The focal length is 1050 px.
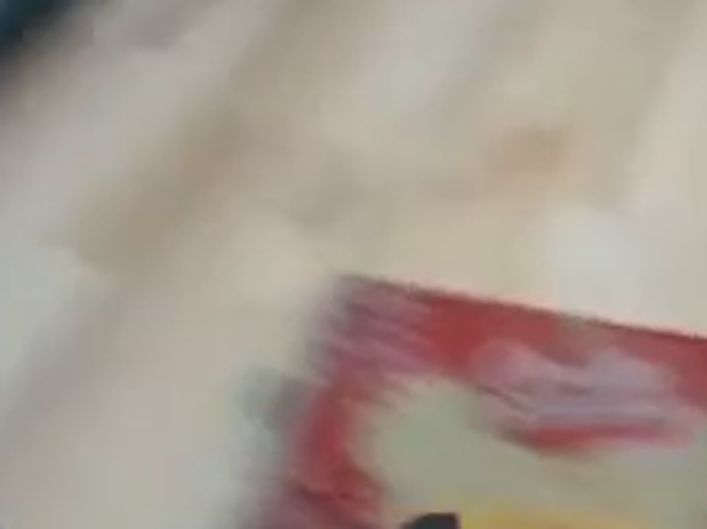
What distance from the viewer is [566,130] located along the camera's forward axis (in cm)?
42.9

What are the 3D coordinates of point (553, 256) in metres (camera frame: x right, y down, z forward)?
(0.073, -0.003, 0.378)

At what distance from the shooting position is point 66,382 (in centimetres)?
35.3

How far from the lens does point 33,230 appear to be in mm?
402

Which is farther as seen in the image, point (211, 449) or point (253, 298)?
point (253, 298)

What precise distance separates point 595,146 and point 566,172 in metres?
0.020

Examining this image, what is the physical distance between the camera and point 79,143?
0.435 metres

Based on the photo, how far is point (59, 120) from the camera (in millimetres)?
445

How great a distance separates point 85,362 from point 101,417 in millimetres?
24

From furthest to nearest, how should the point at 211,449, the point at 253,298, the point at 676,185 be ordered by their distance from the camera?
the point at 676,185
the point at 253,298
the point at 211,449

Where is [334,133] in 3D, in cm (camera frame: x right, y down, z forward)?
(-0.5, -5.1, 43.3)

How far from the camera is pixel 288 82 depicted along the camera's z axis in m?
0.458

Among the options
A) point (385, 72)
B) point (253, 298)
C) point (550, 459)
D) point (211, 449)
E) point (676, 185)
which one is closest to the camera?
point (550, 459)

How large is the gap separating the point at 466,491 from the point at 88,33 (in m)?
0.284

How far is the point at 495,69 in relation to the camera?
459mm

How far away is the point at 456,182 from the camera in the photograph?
40.9 cm

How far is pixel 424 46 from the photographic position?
47.2 cm

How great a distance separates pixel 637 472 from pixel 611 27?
0.833 ft

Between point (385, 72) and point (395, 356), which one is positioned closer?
point (395, 356)

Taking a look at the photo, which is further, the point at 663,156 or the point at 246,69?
the point at 246,69

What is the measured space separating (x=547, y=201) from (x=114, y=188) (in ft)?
0.521

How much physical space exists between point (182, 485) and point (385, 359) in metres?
0.070

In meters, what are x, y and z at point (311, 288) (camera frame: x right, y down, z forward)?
(-0.013, 0.009, 0.375)
